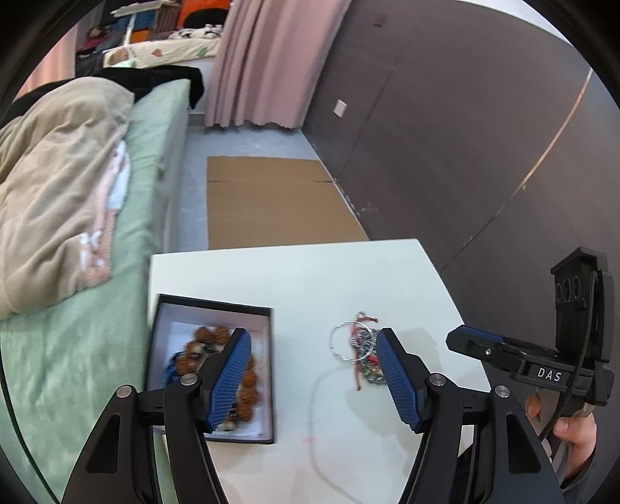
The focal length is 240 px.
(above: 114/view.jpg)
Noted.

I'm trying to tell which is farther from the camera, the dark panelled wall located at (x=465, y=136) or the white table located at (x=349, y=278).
dark panelled wall
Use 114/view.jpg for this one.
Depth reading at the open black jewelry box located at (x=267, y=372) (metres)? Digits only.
0.178
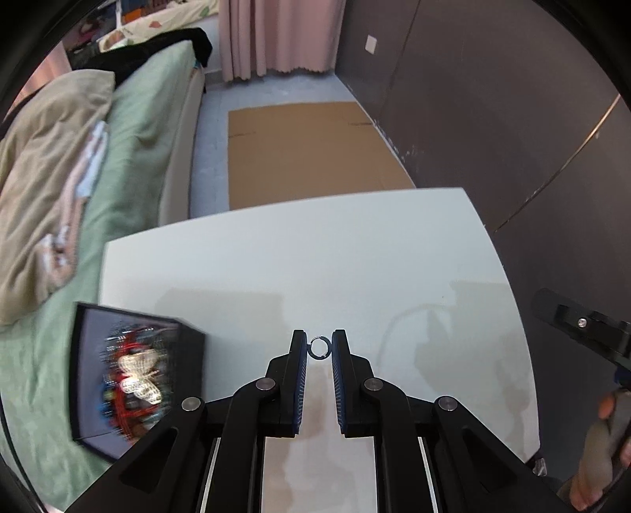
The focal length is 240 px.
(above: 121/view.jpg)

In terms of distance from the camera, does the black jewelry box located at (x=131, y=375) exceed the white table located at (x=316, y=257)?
no
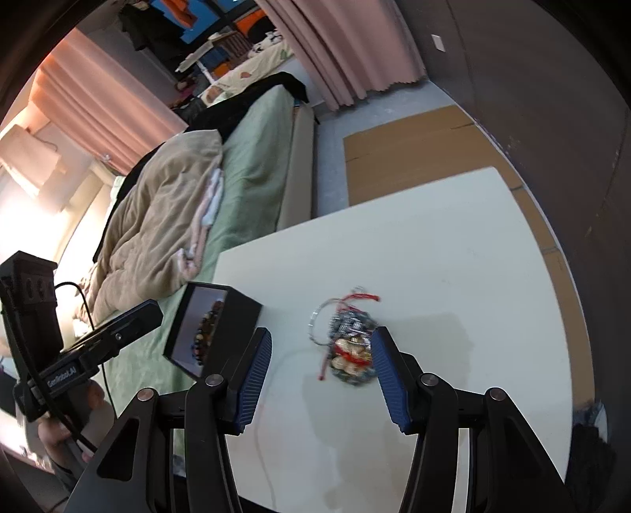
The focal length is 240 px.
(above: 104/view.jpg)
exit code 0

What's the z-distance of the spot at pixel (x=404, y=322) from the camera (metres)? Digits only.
0.207
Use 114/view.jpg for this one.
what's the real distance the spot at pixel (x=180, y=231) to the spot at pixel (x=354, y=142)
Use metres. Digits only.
0.921
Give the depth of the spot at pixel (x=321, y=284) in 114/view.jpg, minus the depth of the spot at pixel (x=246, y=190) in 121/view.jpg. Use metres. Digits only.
-0.473
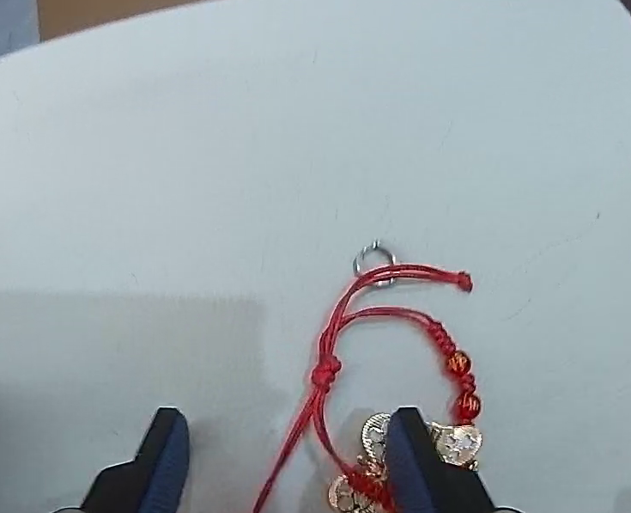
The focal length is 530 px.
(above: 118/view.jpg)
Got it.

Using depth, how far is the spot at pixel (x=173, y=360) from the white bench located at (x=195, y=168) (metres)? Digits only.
0.058
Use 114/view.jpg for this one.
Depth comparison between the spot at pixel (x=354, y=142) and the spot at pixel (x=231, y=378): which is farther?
spot at pixel (x=354, y=142)
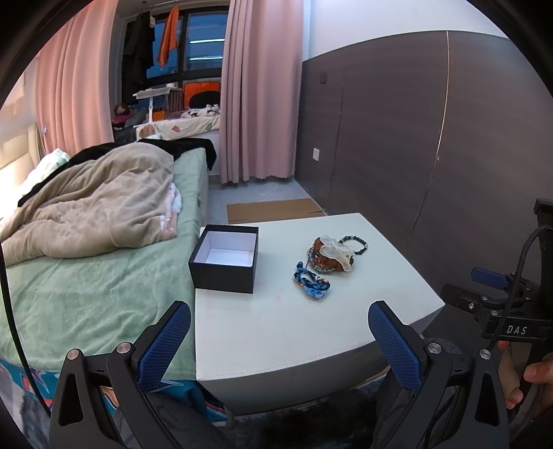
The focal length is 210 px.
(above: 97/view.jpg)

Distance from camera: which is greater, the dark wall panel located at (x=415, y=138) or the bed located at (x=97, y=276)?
dark wall panel
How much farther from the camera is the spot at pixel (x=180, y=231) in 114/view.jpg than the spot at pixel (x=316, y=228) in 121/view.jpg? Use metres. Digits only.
0.586
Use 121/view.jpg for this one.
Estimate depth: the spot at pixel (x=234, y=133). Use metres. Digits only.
0.897
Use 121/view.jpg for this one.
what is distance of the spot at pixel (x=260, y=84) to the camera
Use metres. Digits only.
1.096
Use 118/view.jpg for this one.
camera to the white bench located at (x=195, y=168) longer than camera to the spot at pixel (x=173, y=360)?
yes
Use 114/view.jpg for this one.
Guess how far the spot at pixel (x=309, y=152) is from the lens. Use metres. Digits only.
1.432
